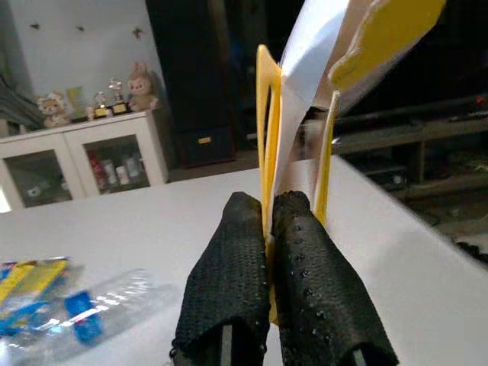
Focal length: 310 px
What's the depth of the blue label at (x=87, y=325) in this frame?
about 32.3 cm
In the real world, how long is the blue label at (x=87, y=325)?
about 5.4 cm
